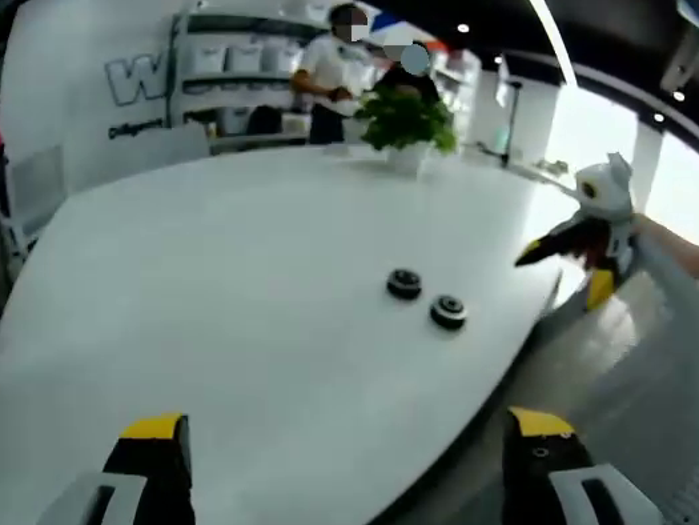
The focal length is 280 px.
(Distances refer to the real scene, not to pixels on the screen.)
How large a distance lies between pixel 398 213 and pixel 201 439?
529mm

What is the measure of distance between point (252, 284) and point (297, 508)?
0.848 ft

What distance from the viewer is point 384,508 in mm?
132

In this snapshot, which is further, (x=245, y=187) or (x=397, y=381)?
(x=245, y=187)

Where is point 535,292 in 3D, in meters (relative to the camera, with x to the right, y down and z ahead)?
(0.291, 0.041, 0.370)

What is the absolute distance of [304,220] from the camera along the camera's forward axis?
51.2 cm

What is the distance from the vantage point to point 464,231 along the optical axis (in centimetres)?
54.0

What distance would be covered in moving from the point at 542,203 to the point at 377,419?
44.26 inches

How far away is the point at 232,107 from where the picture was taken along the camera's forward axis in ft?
7.50

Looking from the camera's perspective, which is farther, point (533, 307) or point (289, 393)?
point (533, 307)

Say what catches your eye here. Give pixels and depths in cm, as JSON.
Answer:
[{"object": "potted plant", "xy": [405, 117], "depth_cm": 83.0}]

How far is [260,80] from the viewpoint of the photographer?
1942mm

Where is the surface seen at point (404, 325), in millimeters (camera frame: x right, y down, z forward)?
(58, 67, 292)

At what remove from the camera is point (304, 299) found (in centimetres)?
31.8

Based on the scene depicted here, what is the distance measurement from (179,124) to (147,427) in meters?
2.66

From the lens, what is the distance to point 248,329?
0.874ft

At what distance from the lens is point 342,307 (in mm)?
311

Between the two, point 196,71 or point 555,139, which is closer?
point 196,71
